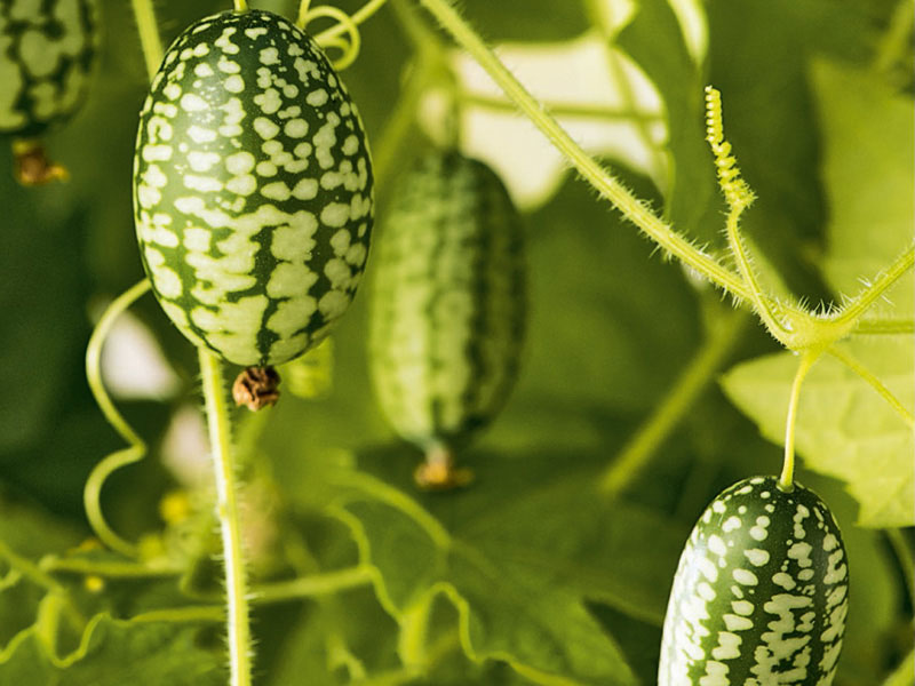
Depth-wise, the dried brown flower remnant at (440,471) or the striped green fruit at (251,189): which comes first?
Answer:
The striped green fruit is the nearer one.
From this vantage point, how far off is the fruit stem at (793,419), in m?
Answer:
It's about 0.135 m away.
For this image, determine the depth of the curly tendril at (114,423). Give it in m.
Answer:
0.172 m from the camera.
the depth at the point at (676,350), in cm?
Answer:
I'd say 21.1 cm.
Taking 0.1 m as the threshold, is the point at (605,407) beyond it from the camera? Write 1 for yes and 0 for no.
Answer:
1
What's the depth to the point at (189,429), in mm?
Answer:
Estimated at 218 mm.
